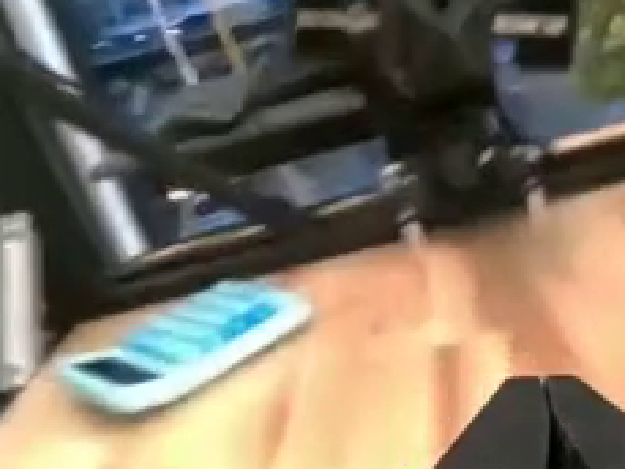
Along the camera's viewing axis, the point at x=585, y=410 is 8.9 cm out.
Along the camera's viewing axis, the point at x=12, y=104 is 76.7 cm out.
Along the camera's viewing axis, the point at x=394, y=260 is 71.9 cm out.
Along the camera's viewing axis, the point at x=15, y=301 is 77.5 cm out.
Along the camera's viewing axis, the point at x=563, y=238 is 64.8 cm out.
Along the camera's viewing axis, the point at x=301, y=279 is 74.8 cm out.
